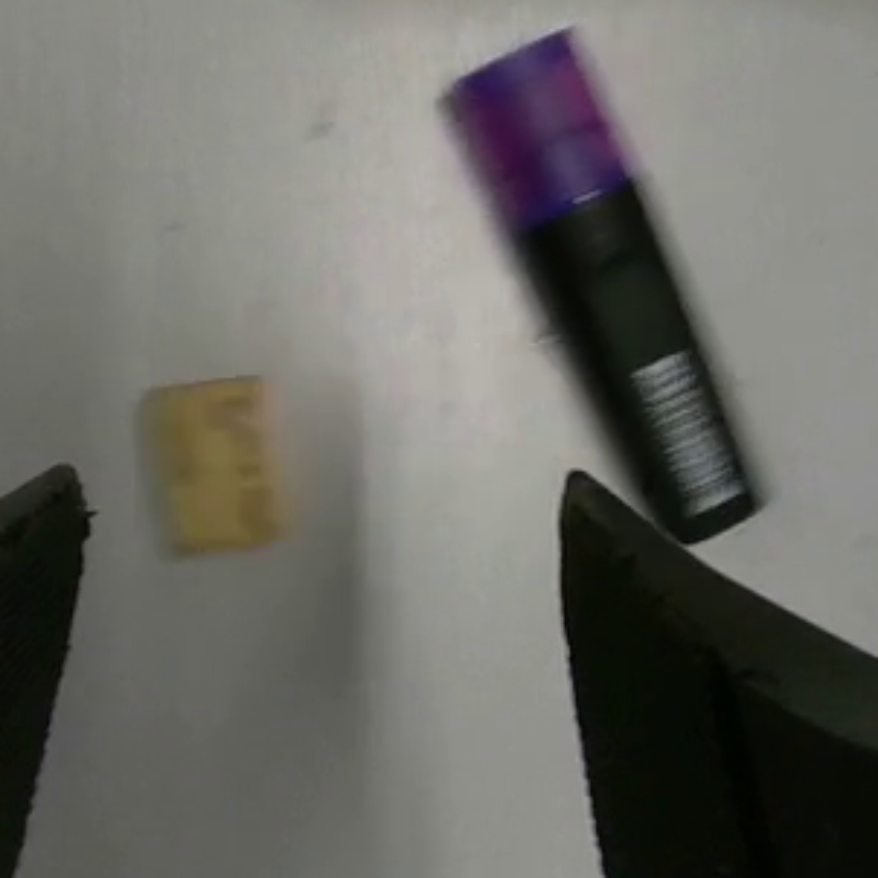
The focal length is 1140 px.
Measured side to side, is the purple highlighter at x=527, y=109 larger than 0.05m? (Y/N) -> N
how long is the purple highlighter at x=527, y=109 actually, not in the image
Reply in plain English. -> The physical length of the purple highlighter at x=527, y=109 comes to roughly 0.104m.
